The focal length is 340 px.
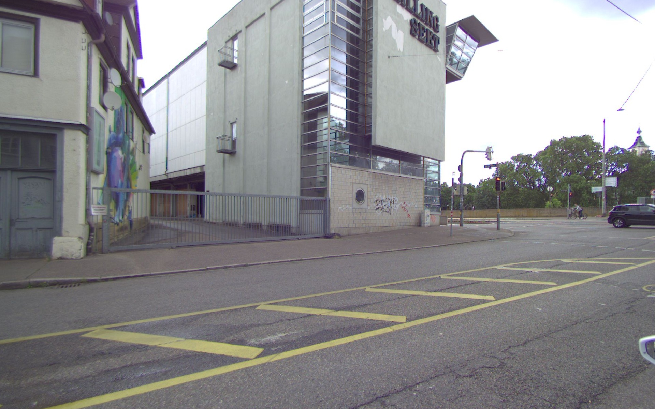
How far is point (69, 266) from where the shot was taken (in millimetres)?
7964

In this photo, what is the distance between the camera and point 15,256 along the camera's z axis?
899cm

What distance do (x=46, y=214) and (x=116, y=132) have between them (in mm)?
5923

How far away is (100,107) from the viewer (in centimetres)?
1185

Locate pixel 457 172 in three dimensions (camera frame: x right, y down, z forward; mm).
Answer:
(9971, -2602, 26200)

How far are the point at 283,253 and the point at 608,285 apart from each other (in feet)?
26.8

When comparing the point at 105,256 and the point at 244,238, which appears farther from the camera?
the point at 244,238

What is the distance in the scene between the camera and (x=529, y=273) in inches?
287

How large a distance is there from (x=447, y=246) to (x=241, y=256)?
24.4ft

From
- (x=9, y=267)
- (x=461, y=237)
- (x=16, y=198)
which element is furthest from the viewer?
(x=461, y=237)

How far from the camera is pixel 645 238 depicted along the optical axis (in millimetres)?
13351

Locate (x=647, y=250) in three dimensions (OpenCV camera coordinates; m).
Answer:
(9.83, 1.30, 10.40)

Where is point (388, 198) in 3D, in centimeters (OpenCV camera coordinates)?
(368, -50, 2133)

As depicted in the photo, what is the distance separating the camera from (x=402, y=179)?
2251 cm

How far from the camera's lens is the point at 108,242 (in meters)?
12.5

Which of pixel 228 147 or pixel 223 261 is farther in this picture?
pixel 228 147

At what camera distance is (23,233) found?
9165 millimetres

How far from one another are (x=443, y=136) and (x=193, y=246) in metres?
19.1

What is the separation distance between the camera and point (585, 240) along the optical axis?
1283 centimetres

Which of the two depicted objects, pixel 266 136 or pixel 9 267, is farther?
pixel 266 136

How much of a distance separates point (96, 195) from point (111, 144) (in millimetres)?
2983

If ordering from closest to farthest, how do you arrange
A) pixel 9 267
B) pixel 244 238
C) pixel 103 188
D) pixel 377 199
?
pixel 9 267 < pixel 103 188 < pixel 244 238 < pixel 377 199

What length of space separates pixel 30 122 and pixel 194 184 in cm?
3204
